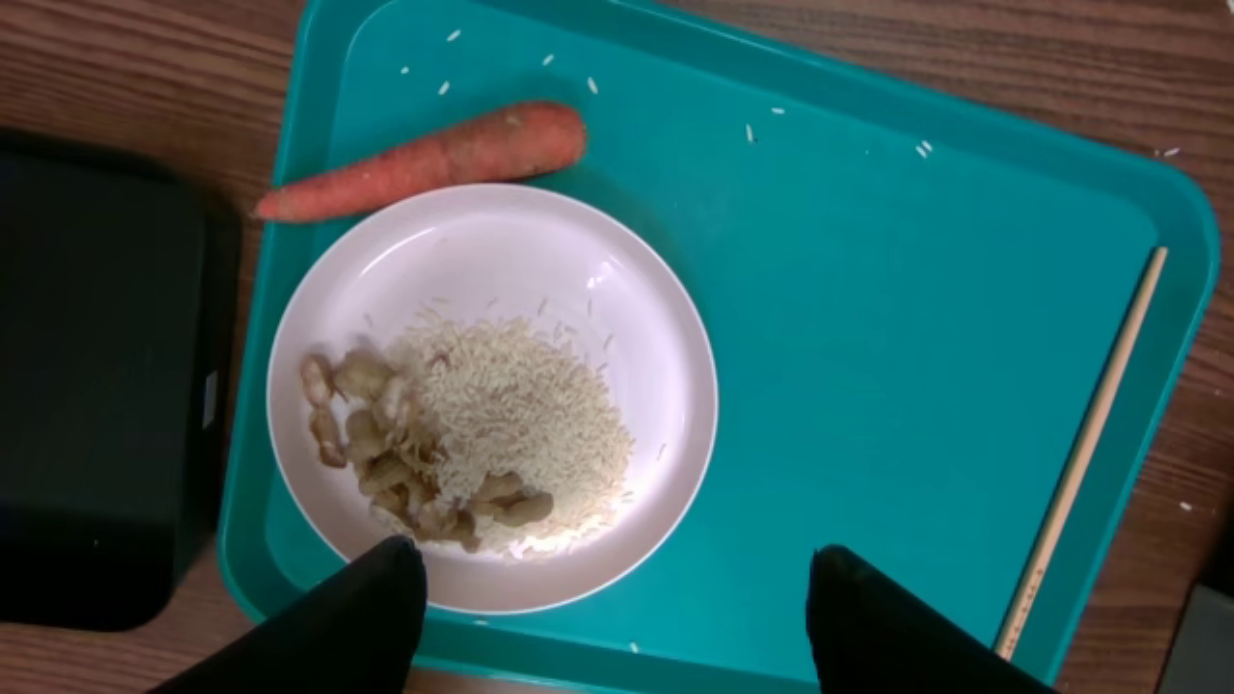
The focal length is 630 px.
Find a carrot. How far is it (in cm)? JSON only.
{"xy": [525, 141], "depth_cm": 23.6}
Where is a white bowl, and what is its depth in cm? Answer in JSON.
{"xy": [473, 243], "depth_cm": 25.9}
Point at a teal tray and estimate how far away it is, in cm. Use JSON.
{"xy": [911, 280], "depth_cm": 28.9}
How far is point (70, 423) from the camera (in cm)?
26.4
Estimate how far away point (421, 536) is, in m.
0.271
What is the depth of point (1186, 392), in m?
0.315
